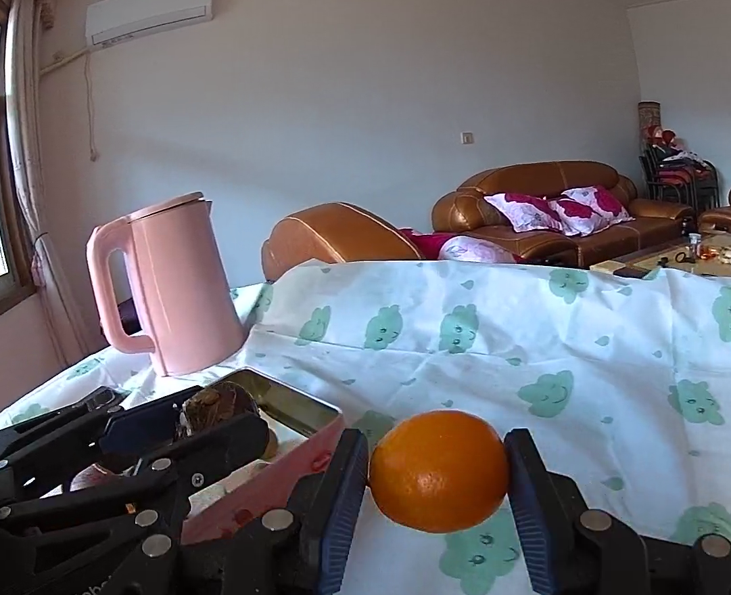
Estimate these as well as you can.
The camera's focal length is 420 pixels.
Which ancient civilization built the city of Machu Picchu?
Machu Picchu was built by the Inca civilization.
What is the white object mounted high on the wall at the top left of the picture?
It is an air conditioner.
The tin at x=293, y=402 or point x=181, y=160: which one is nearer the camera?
tin at x=293, y=402
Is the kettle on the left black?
No, the kettle is pink.
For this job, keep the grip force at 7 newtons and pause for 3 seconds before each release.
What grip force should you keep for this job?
The grip force should be kept at 7 newtons.
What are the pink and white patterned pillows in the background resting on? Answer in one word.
Sofa
